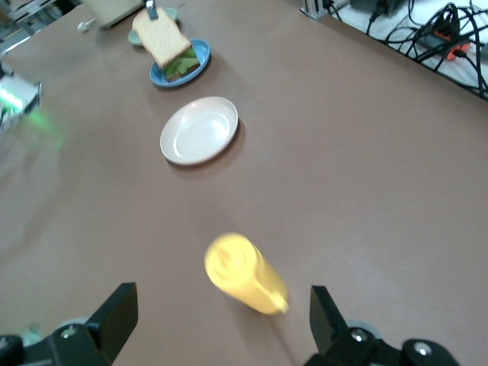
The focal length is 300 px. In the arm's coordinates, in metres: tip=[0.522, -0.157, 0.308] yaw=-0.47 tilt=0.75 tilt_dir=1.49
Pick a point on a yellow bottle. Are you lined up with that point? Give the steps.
Yellow bottle: at (236, 267)
Where the gripper would land, going straight down: (312, 338)
Error right in the picture ≈ -0.048 m
Error up in the picture ≈ 0.059 m
Picture right, in the arm's axes = (cos(yaw), sin(yaw)) = (cos(-0.47), sin(-0.47)) = (0.892, -0.453)
Picture up, in the arm's axes = (-sin(yaw), cos(yaw)) = (0.453, 0.892)
Move = error right · picture right + error up · picture up = -0.048 · (0.892, -0.453) + 0.059 · (0.453, 0.892) = (-0.016, 0.074) m
New position = tip + move = (0.522, -0.157) + (-0.016, 0.074) = (0.506, -0.083) m
Distance to move = √((-0.016)² + 0.074²) = 0.076 m
Lined up (within 0.02 m)? 0.076 ≥ 0.02, so no
